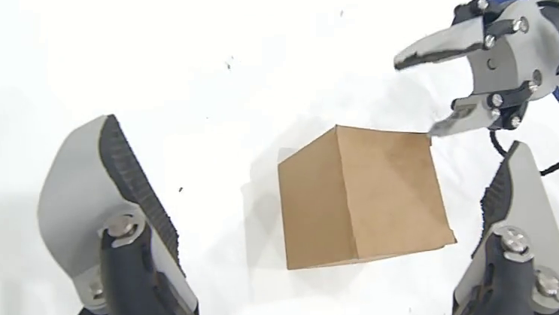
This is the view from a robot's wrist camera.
<question>Point to the table, then give the depth in centimeters.</question>
<answer>(x=78, y=25), 23.9 centimetres</answer>
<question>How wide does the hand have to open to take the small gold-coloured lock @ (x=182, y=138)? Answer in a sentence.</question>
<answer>I don't see the small gold-coloured lock anywhere in the frame.</answer>
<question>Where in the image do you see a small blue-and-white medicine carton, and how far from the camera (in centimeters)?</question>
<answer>I don't see the small blue-and-white medicine carton anywhere in the frame.</answer>
<question>Is the carton @ (x=364, y=198) small enough across to fit a 14 centimetres opening? Yes or no?</question>
<answer>Yes</answer>
